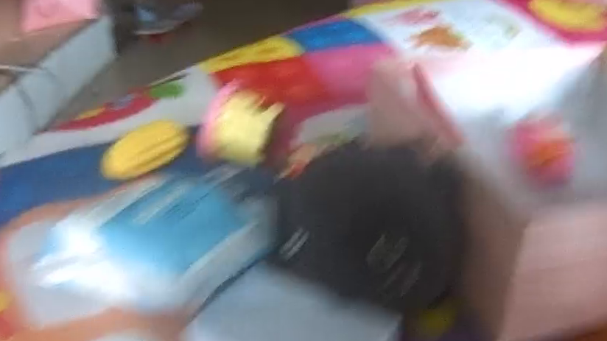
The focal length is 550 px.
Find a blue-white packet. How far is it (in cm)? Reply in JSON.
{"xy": [161, 232], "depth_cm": 22.9}
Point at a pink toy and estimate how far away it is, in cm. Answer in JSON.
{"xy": [544, 151], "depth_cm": 32.4}
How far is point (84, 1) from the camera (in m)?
2.011
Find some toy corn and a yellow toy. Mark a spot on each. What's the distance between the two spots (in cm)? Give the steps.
Toy corn: pixel (146, 151), depth ≈ 36.2 cm
Yellow toy: pixel (242, 121), depth ≈ 35.6 cm
Gap across the image ≈ 6.9 cm
Depth gap = 36.2 − 35.6 = 0.6 cm
Straight-line distance = √(gap across the image² + depth gap²) = √(6.9² + 0.6²) = 6.9 cm
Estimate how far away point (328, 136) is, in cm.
40.8
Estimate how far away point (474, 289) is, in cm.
24.0
